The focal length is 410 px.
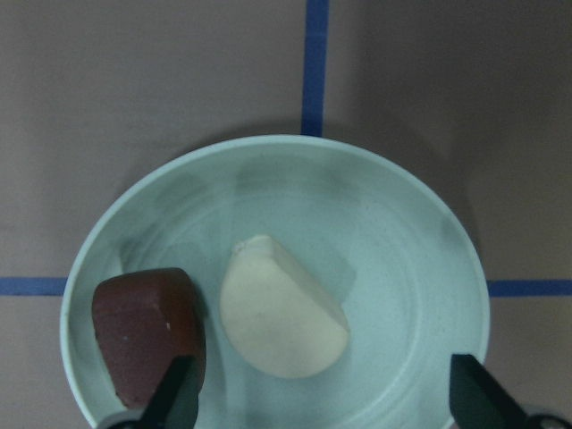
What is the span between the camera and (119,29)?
0.578 ft

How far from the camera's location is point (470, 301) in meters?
0.201

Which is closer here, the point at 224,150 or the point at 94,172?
the point at 224,150

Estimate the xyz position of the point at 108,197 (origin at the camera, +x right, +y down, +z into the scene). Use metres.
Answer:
(-0.086, -0.007, 0.195)

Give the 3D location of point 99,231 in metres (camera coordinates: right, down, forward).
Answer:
(-0.079, 0.008, 0.171)

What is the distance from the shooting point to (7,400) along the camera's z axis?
222 mm

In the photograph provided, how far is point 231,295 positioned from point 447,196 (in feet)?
0.383

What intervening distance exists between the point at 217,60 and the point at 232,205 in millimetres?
65

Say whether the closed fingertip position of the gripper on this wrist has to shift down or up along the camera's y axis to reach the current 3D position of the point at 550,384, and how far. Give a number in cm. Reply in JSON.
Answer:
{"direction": "down", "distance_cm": 4.3}

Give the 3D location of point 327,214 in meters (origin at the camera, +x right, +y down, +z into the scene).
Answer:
(0.018, 0.000, 0.202)

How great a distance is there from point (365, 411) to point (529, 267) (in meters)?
0.119

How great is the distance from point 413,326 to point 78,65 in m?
0.205

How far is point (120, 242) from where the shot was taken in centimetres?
18.6

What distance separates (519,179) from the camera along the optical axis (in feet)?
0.676

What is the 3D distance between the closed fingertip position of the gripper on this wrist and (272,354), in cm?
2.7

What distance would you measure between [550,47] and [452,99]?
50 mm

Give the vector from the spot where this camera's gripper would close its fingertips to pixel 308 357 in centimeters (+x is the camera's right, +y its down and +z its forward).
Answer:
(-0.4, 0.4, 2.0)

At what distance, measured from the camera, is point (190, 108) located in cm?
18.7

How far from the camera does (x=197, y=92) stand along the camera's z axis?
0.185m

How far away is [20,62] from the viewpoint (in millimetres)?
177

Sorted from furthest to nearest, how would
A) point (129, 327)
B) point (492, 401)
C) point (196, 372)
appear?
point (129, 327)
point (196, 372)
point (492, 401)

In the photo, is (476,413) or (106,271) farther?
(106,271)

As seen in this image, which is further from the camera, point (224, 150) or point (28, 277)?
point (28, 277)

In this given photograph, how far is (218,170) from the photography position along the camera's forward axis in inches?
7.20

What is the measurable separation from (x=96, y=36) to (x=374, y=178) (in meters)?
0.135

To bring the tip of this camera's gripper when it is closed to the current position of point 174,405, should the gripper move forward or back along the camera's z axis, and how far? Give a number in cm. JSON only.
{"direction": "back", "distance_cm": 4.2}

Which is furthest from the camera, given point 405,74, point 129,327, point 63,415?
point 63,415
